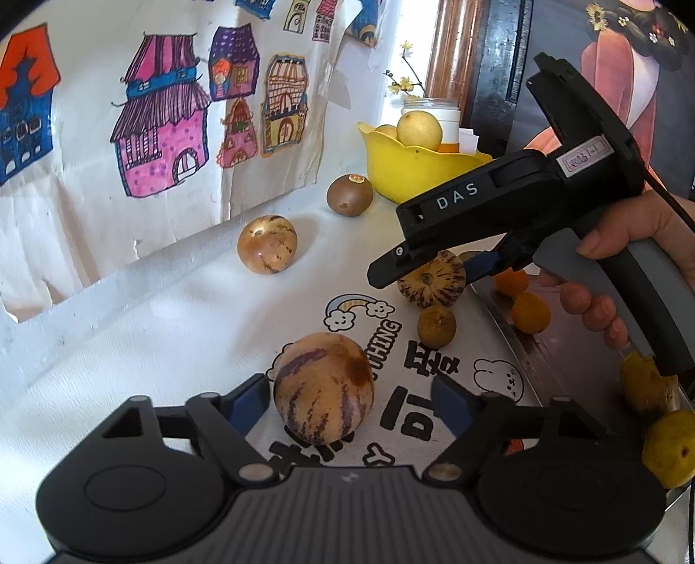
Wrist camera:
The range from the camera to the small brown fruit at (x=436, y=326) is 202 millimetres.
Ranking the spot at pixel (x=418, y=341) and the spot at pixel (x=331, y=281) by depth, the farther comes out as the spot at pixel (x=331, y=281).
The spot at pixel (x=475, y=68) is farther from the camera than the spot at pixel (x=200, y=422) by 485 millimetres.
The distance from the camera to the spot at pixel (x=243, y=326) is 203 millimetres.
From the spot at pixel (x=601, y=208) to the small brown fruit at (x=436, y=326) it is 126 millimetres.
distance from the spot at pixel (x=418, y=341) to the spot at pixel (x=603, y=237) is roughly 138 millimetres
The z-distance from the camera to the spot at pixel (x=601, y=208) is 127 millimetres.
